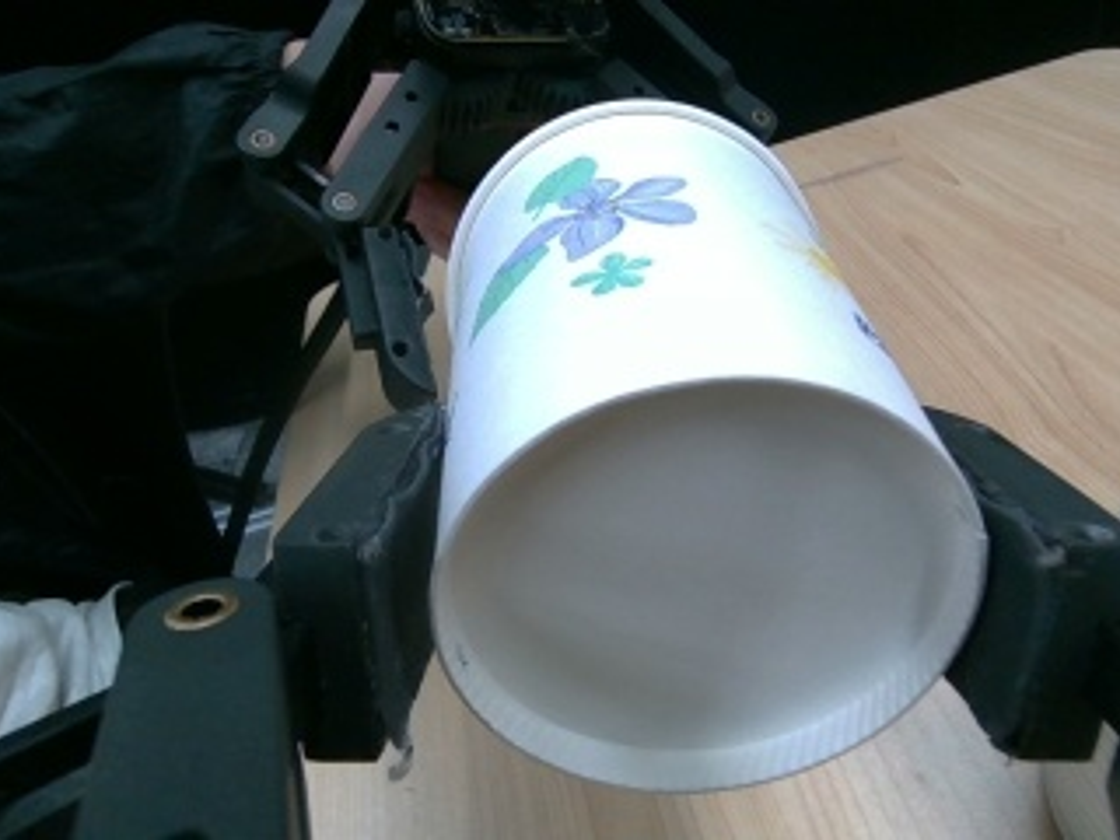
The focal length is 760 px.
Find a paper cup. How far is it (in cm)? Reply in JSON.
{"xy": [708, 572], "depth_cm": 7.2}
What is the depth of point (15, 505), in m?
0.350
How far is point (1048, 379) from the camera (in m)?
0.309
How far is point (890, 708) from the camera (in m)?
0.076
